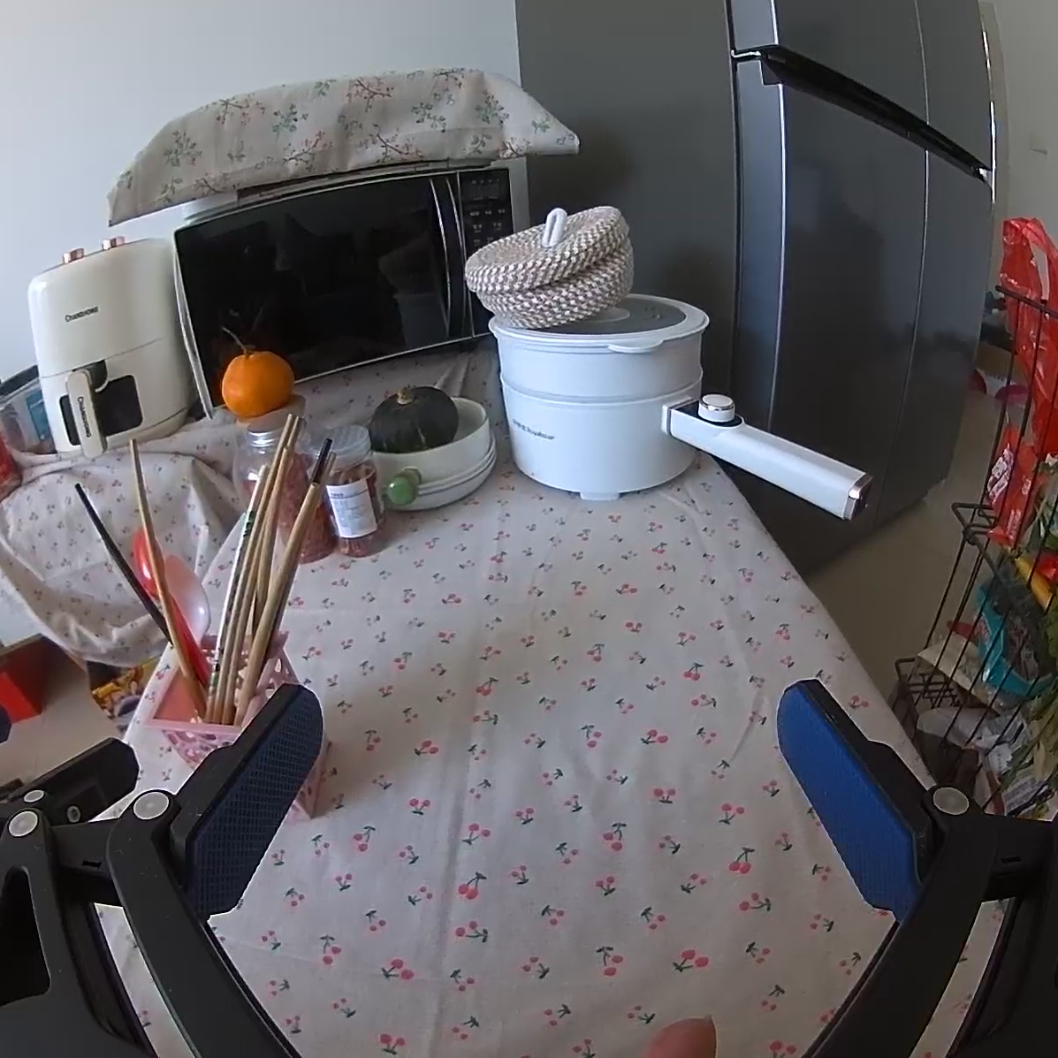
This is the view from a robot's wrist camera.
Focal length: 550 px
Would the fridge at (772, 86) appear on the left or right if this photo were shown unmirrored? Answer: Right
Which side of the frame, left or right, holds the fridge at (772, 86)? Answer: Right
